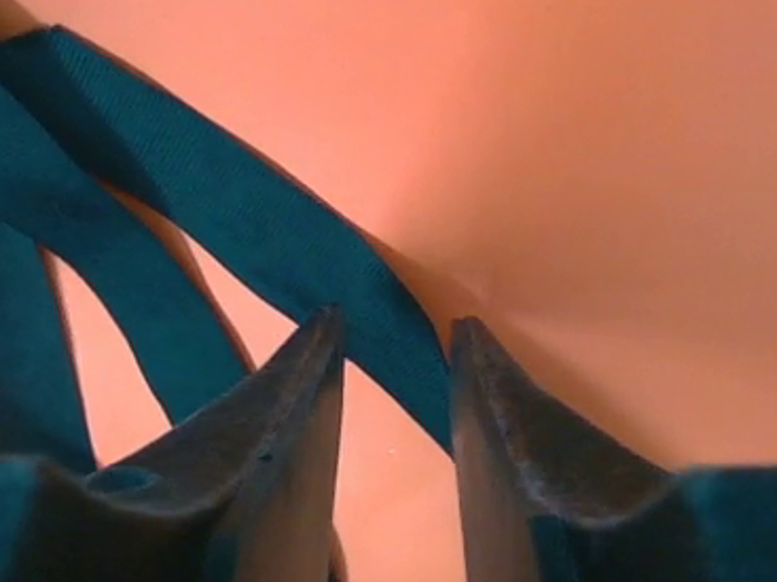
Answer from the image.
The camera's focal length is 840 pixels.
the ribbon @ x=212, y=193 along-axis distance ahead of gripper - 21 mm
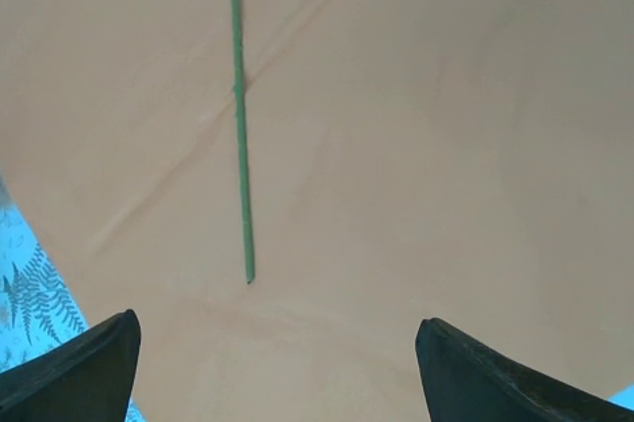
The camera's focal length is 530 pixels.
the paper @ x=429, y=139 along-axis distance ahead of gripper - 169 mm
